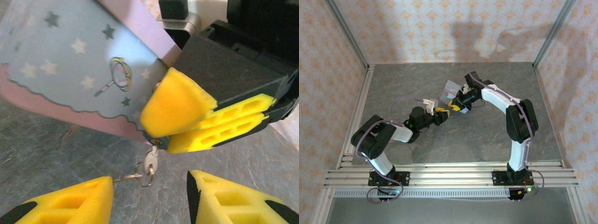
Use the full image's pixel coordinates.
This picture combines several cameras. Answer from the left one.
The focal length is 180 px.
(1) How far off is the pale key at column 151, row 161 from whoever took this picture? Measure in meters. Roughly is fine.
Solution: 0.10
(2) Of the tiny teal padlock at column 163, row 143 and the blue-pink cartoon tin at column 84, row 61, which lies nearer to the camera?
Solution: blue-pink cartoon tin
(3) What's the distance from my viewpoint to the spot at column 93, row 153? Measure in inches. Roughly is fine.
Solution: 8
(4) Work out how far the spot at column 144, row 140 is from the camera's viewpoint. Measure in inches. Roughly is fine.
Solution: 6
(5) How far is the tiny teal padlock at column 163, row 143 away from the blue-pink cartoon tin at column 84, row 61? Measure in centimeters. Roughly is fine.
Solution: 6
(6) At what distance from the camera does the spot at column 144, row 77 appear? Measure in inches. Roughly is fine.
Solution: 5
